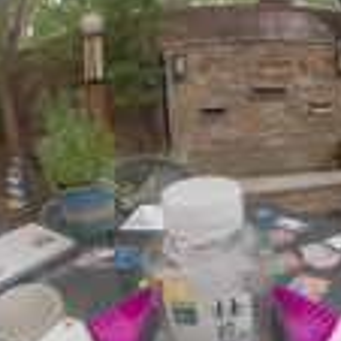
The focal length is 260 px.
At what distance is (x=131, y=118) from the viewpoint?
130.37 inches

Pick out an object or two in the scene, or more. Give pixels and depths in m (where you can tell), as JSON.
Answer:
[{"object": "book", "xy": [1, 258], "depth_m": 0.405}, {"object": "potted plant", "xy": [80, 200], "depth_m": 0.525}, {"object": "brick fireplace", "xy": [260, 100], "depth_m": 3.210}, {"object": "beige cup", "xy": [19, 312], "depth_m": 0.220}, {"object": "clear plastic bottle", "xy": [212, 296]}]

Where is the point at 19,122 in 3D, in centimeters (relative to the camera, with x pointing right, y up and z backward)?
(-198.7, 62.6, -296.4)

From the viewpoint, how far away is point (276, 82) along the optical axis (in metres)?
3.124

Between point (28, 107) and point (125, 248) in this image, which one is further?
point (28, 107)

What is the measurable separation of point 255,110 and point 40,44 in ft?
9.532

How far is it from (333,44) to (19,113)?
4.313m

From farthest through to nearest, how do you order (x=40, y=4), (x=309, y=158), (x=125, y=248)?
(x=309, y=158)
(x=40, y=4)
(x=125, y=248)

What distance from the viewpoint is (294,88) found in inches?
122.14

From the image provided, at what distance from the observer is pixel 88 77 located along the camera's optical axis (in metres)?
2.486

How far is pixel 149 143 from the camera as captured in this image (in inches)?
132.44

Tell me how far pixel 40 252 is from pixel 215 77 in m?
3.207

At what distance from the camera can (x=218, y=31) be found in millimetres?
3105

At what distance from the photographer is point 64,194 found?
52.0 cm

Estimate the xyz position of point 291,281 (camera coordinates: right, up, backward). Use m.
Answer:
(0.127, -0.122, -0.246)

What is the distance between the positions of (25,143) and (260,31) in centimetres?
339.3

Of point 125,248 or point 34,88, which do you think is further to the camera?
point 34,88

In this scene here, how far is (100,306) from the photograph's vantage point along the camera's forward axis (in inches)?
11.16
